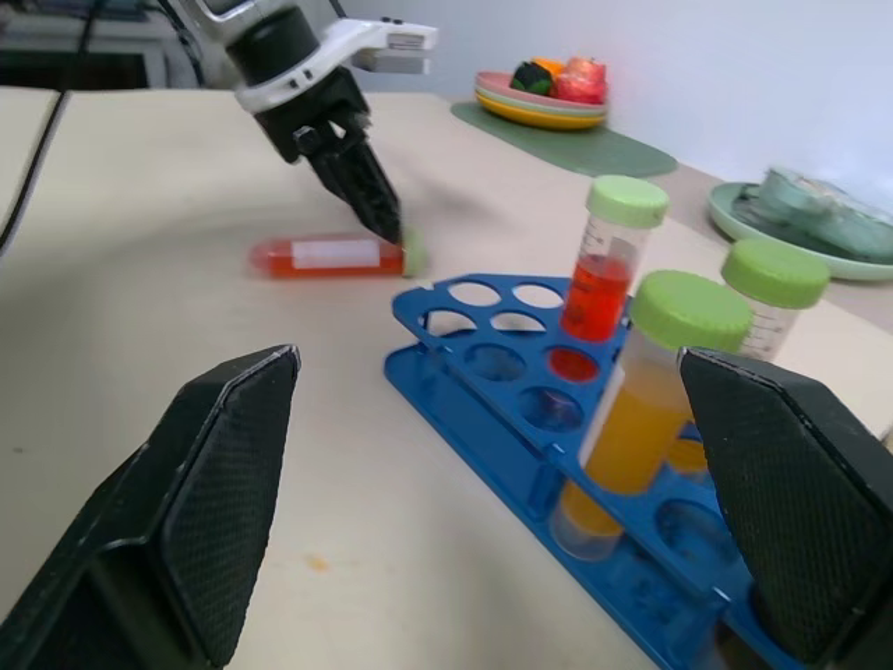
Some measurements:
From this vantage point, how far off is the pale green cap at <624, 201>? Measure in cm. Approximately 23.2 cm.
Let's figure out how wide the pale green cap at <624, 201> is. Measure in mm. Approximately 31 mm.
